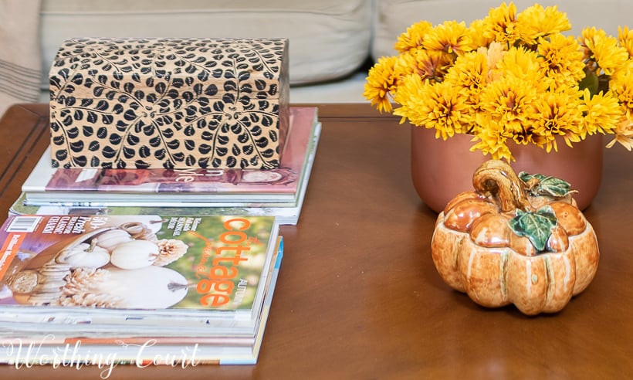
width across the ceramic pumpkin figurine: 0.139 m
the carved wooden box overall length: 0.245 m
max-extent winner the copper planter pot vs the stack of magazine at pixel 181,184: the stack of magazine
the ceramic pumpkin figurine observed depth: 0.969 m
